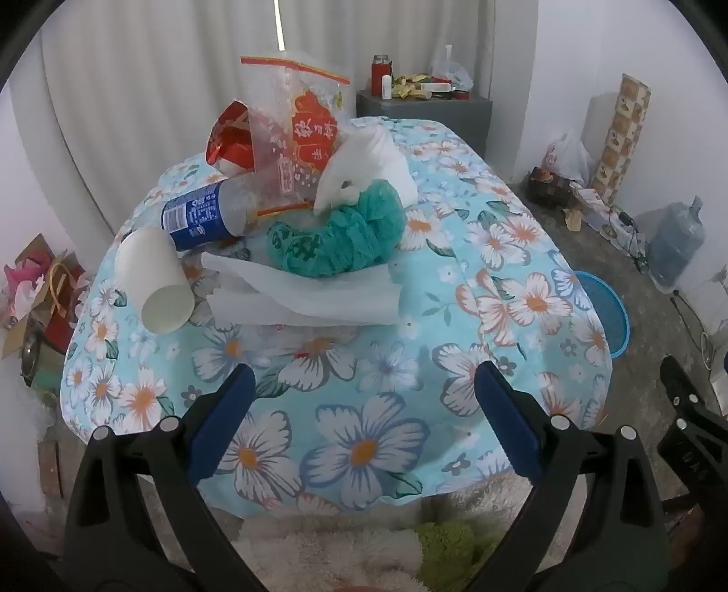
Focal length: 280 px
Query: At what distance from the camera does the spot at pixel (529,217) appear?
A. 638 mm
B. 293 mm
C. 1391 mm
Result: B
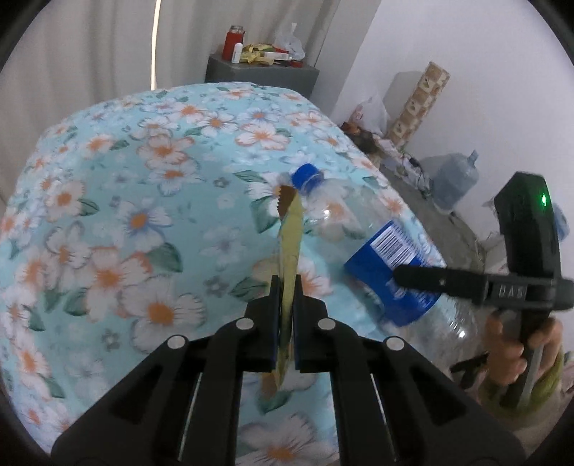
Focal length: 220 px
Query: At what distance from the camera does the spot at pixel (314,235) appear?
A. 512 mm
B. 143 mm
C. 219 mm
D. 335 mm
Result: C
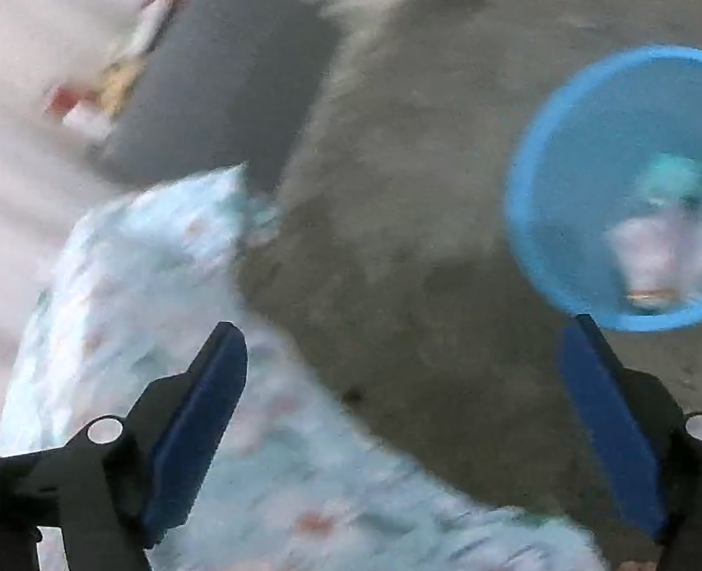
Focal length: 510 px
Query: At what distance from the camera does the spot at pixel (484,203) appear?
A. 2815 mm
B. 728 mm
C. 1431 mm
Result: B
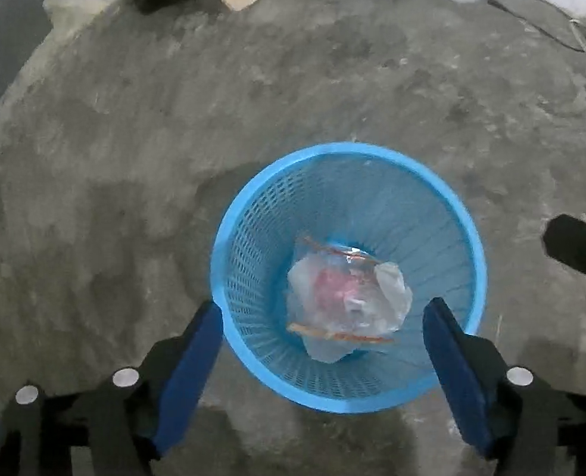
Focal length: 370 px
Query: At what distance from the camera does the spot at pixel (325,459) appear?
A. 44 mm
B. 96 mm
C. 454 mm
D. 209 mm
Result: C
